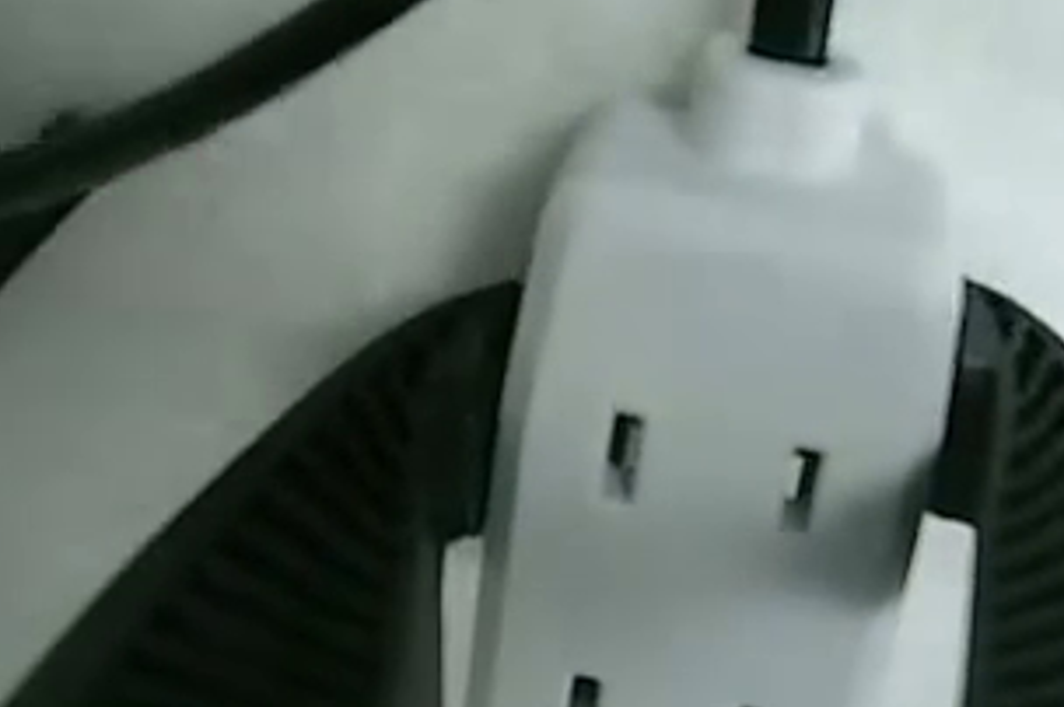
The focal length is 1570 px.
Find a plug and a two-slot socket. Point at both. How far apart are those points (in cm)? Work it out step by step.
Plug: at (740, 316), depth ≈ 11.9 cm
Two-slot socket: at (624, 456), depth ≈ 12.6 cm
Gap across the image ≈ 1.5 cm
Depth gap = 12.6 - 11.9 = 0.7 cm
Total distance = √(gap across the image² + depth gap²) = √(1.5² + 0.7²) = 1.7 cm
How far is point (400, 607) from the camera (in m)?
0.10
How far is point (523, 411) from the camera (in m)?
0.12
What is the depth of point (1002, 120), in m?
0.13
